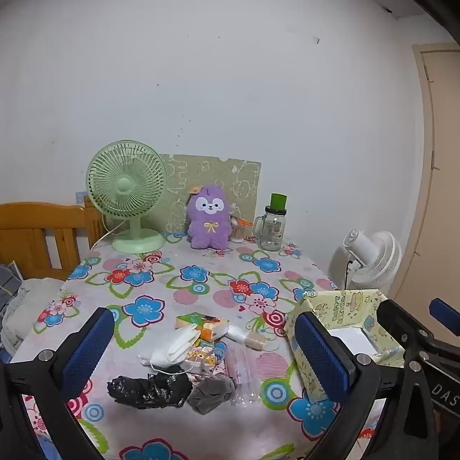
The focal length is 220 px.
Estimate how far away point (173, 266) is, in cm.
57.7
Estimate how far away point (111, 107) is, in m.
0.601
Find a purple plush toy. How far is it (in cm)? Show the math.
Pixel: (207, 208)
Endpoints: (189, 218), (229, 216)
Span in pixels = √((229 − 189)² + (218 − 216)²) = 40 px
Physical span ≈ 12.8 cm
Depth = focal length × physical span ÷ span in pixels = 220 × 12.8 ÷ 40 = 70.4 cm
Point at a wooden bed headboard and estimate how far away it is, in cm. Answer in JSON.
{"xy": [28, 222], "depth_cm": 69.3}
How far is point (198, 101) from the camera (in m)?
0.625
